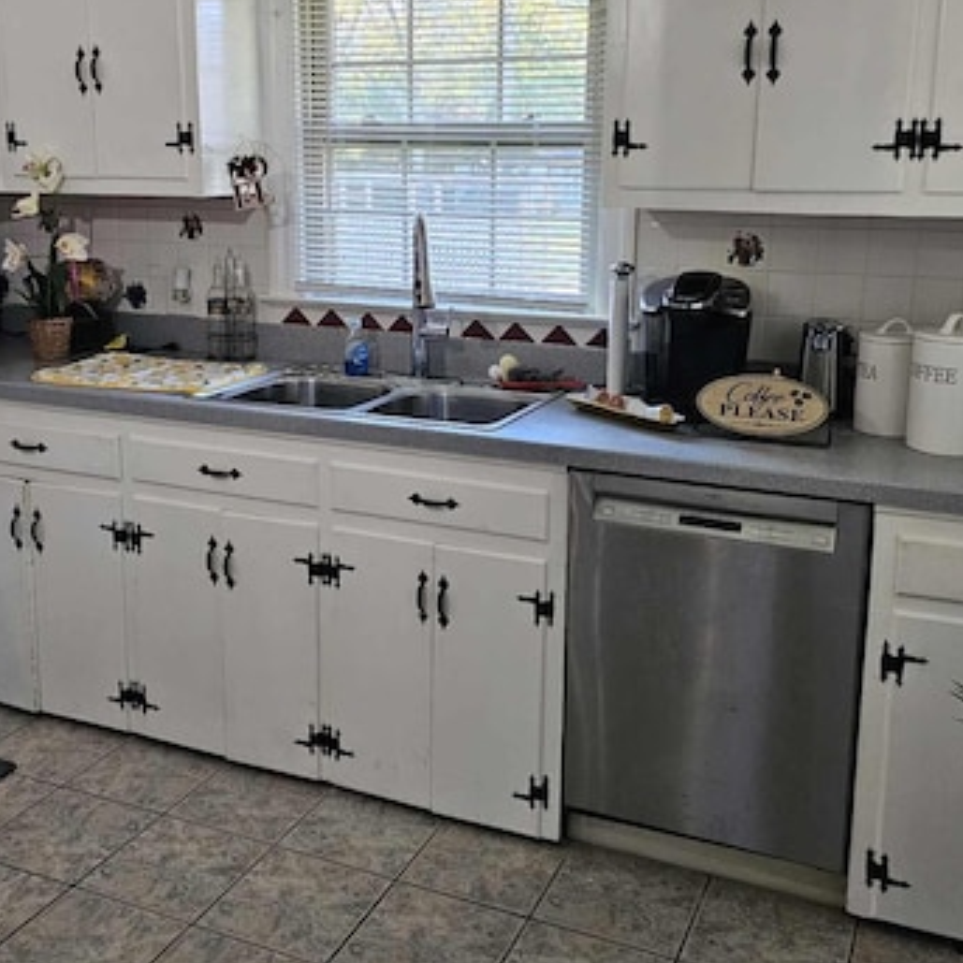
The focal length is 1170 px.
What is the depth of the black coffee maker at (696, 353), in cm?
265.6
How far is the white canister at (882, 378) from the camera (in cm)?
251.0
